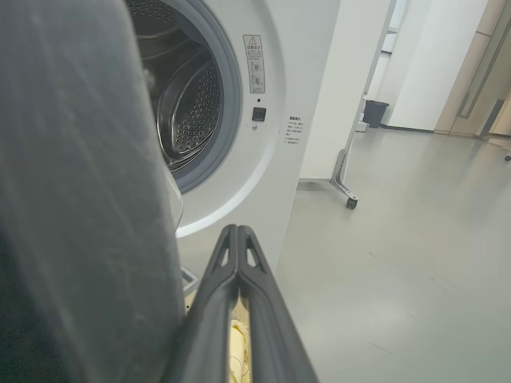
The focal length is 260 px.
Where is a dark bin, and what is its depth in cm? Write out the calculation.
Location: (375, 108)
Edge pixels: (372, 127), (377, 102)
Apparent span = √((377 − 372)² + (127 − 102)²) = 25 px
Physical span ≈ 28.9 cm
Depth = focal length × physical span ÷ apparent span = 260 × 28.9 ÷ 25 = 300.6 cm
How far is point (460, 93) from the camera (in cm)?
304.7
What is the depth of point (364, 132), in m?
2.942
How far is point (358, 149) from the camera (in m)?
2.220
